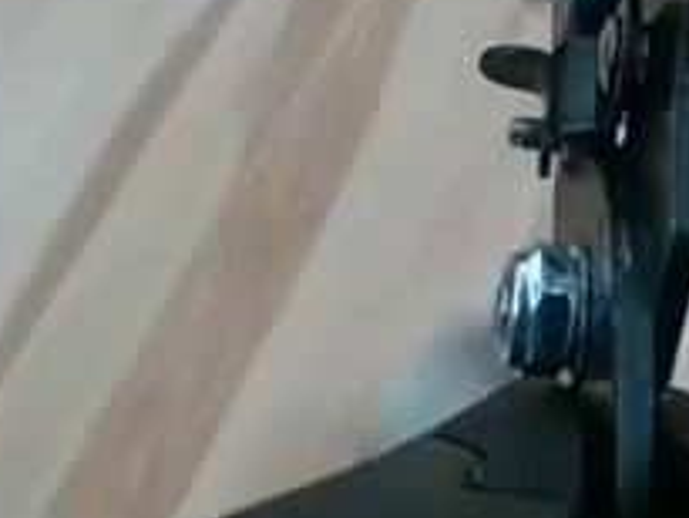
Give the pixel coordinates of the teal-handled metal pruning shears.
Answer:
[630, 31]

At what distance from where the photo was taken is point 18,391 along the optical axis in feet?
1.532

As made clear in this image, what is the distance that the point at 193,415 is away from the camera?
0.466m

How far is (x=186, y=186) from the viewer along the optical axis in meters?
0.509

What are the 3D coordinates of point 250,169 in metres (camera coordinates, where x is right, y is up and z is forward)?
(-0.041, 0.041, 0.514)

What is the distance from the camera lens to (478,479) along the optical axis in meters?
0.067

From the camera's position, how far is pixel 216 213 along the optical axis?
1.654 feet

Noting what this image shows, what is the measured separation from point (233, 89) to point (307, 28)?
0.166 ft

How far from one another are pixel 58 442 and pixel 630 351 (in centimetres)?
40.2

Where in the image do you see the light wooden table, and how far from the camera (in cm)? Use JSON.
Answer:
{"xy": [89, 233], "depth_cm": 49.7}

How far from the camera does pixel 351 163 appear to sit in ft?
1.701

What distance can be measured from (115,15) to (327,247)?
159 millimetres

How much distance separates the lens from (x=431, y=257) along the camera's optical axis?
1.645 ft

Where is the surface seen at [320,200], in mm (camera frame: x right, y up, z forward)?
(-9, 27, 509)

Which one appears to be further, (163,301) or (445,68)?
(445,68)

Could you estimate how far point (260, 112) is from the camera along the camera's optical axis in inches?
20.75

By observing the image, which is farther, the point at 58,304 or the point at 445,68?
the point at 445,68

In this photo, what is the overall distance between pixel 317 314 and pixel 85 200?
0.115 metres
